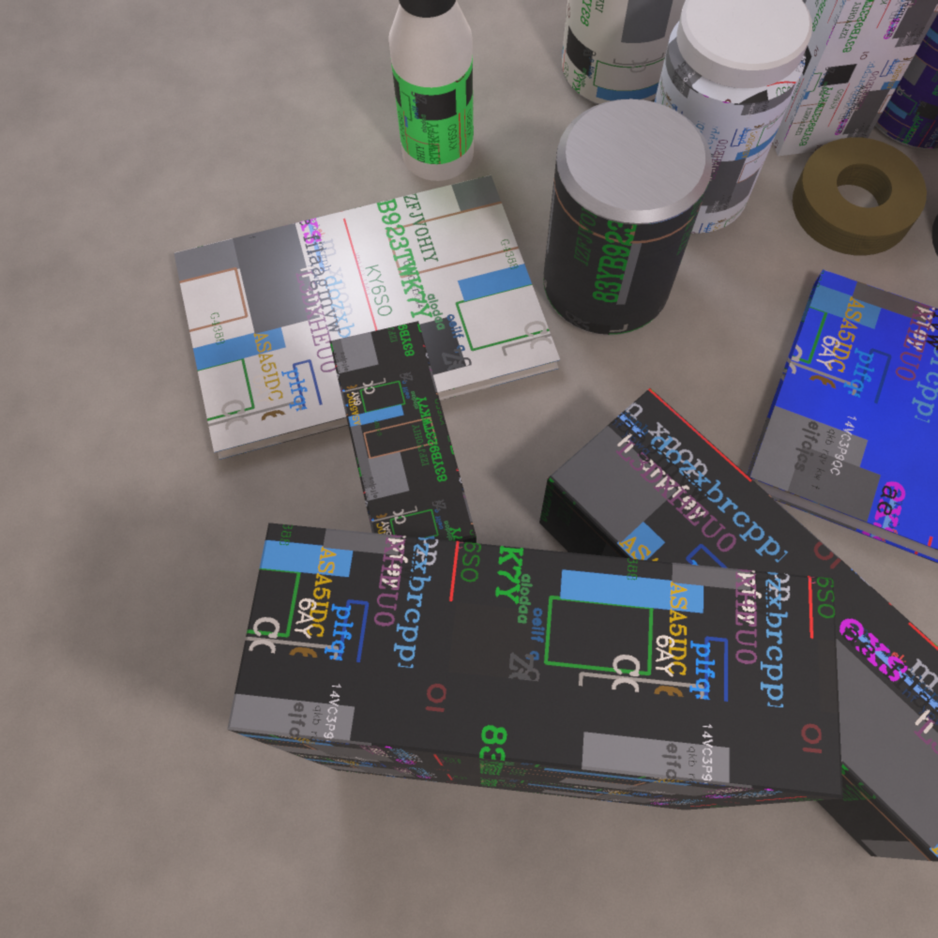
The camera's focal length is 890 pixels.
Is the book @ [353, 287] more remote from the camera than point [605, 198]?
yes
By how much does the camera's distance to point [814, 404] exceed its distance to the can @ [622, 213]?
0.065 m
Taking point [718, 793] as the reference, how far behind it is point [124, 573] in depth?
0.195 m
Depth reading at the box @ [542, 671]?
0.247 m
